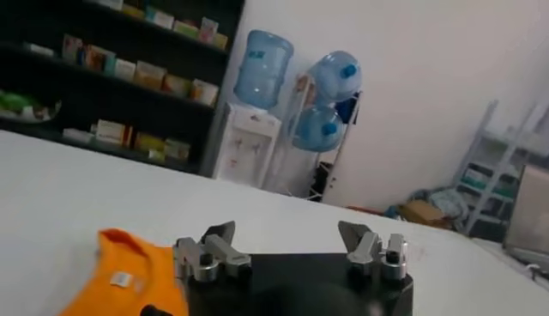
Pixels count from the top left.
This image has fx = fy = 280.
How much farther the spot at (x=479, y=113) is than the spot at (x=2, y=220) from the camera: one hundred ninety-five centimetres.
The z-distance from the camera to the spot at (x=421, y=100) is two hundred ten centimetres.
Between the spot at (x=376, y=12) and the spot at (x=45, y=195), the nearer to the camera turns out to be the spot at (x=45, y=195).
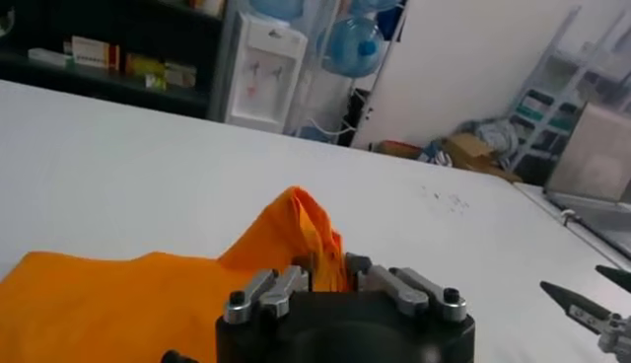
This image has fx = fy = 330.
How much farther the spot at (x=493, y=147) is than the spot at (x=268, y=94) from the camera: seventy centimetres.
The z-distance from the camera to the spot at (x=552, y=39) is two hundred seventeen centimetres.
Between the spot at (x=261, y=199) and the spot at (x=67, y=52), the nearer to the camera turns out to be the spot at (x=261, y=199).
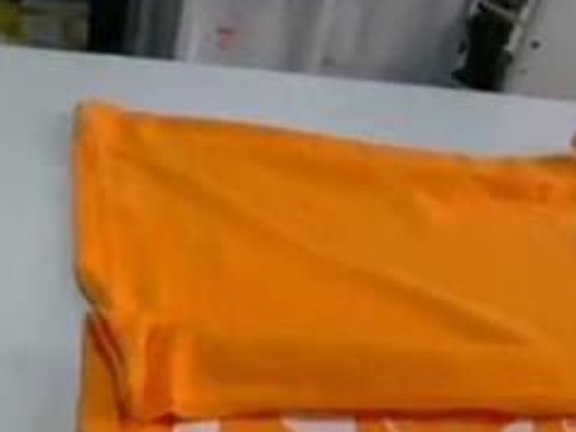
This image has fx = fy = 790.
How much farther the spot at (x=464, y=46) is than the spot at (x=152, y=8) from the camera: thirty-seven centimetres.
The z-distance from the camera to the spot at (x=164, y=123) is forty-seven centimetres.
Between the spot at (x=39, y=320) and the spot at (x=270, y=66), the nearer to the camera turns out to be the spot at (x=39, y=320).
